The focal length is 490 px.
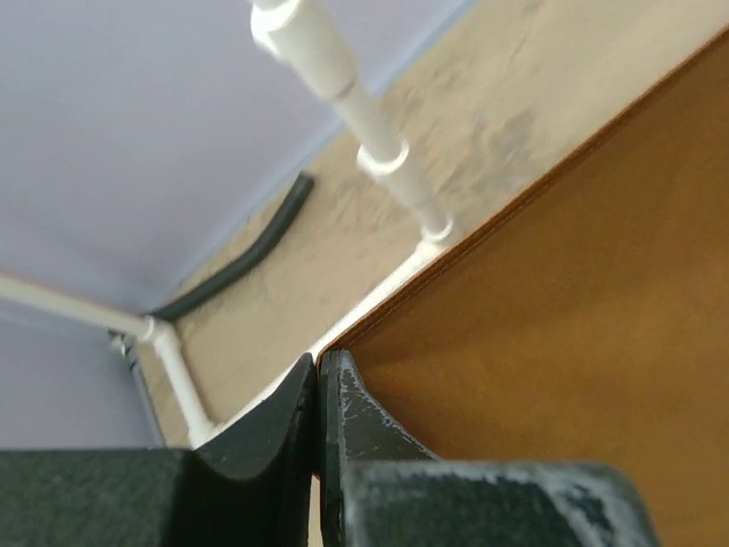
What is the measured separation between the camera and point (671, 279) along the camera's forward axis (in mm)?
215

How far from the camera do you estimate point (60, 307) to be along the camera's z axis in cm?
53.1

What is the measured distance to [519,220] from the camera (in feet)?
0.624

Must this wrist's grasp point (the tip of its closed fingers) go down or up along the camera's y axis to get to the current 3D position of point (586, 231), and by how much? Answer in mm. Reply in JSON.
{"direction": "up", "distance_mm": 43}

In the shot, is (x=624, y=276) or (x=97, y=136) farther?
(x=97, y=136)

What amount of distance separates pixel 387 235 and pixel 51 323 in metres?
0.489

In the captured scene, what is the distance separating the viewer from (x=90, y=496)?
3.2 centimetres

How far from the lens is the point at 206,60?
1.797 ft

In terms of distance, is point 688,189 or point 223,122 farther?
point 223,122

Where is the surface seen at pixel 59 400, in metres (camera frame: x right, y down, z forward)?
(-0.383, 0.159, 0.599)

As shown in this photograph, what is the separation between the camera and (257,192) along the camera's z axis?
2.285 ft

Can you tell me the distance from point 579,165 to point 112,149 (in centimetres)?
53.4

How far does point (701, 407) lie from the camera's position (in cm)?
22.2

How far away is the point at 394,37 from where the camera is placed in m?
0.642

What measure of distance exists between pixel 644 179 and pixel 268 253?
50.4 centimetres

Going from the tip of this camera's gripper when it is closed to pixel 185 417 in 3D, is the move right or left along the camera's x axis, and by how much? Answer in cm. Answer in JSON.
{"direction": "left", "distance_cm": 20.5}

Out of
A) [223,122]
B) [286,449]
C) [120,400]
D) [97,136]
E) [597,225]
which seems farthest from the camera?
[120,400]

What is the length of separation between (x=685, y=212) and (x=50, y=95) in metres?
0.561

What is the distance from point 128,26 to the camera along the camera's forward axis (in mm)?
487

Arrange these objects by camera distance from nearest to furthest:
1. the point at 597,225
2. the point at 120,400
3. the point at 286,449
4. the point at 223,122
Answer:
1. the point at 286,449
2. the point at 597,225
3. the point at 223,122
4. the point at 120,400

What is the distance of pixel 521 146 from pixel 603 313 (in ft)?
1.193

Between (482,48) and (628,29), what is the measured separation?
15.9 cm

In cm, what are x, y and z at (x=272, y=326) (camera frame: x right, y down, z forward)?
(-11.4, 6.5, 60.3)

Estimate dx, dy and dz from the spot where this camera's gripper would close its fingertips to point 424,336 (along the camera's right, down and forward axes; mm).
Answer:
(32, -4, 28)

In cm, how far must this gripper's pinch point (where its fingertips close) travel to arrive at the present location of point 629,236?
14.4

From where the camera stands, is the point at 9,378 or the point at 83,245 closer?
the point at 9,378

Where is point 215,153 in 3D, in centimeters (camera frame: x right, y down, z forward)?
(-19.3, -15.6, 63.1)
